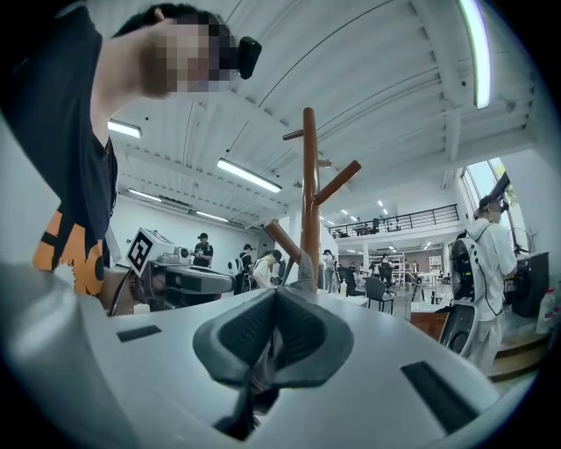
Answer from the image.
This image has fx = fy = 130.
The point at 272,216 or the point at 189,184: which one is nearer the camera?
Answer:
The point at 189,184.
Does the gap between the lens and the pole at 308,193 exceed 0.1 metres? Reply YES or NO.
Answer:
YES.
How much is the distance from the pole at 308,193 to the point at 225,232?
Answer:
Around 4.44 metres.
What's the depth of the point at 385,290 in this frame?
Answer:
Around 1.71 metres.
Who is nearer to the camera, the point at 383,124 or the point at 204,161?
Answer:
The point at 383,124.
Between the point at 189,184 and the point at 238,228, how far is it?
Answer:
Around 2.09 metres.
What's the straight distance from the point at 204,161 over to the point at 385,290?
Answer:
Around 3.95 metres.
